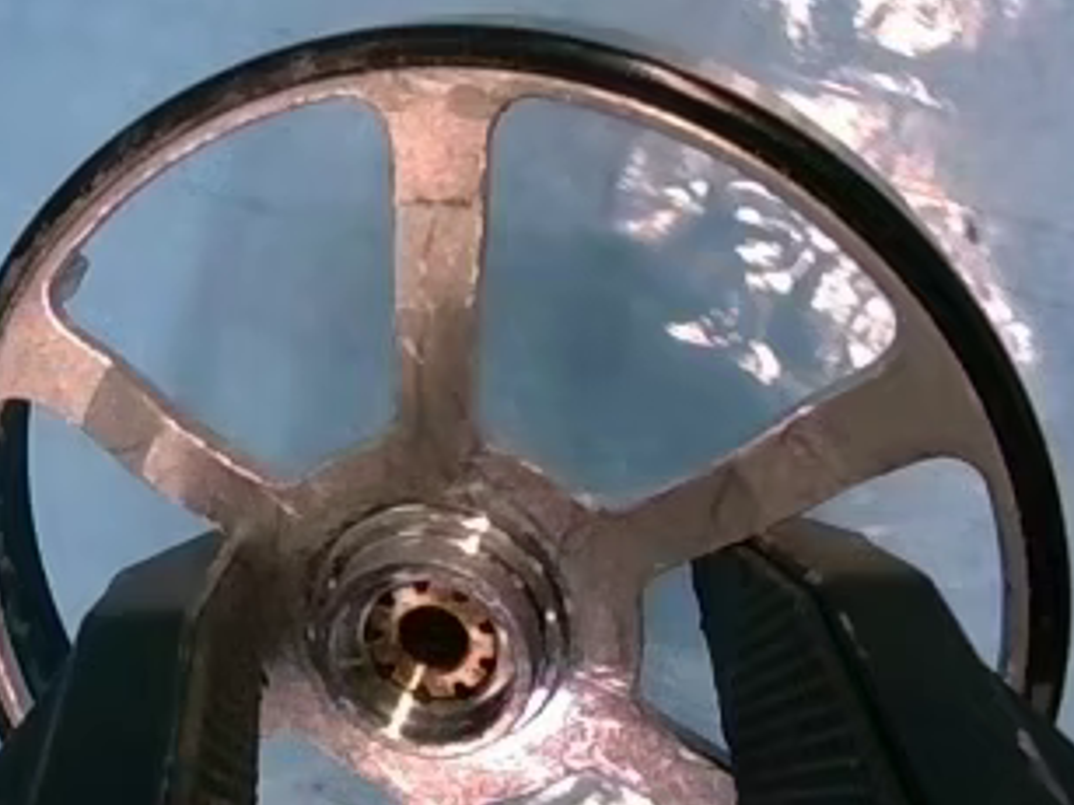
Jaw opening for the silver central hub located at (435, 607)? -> approx. 0.7 inches
